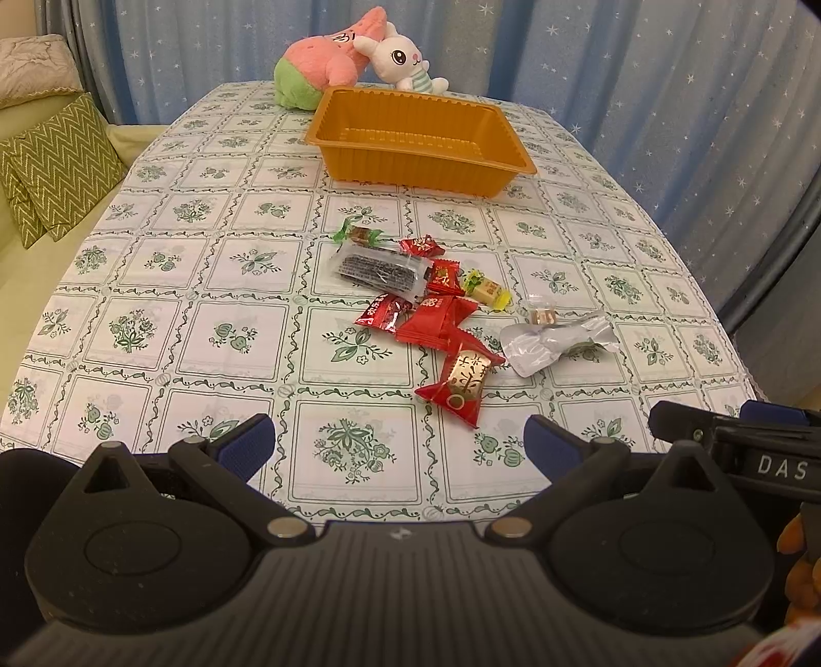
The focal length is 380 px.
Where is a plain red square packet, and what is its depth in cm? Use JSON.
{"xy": [437, 319], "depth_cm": 29.8}
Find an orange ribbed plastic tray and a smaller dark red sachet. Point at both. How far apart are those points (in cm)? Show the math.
Orange ribbed plastic tray: pixel (426, 111), depth ≈ 52.8 cm
Smaller dark red sachet: pixel (383, 312), depth ≈ 31.1 cm
Gap across the image ≈ 32.6 cm
Depth gap = 52.8 − 31.1 = 21.7 cm
Distance = √(gap across the image² + depth gap²) = √(32.6² + 21.7²) = 39.2 cm
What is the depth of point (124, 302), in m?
0.293
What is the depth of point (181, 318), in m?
0.294
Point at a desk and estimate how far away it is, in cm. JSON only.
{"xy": [154, 288], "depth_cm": 30.9}
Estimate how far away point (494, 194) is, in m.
0.463
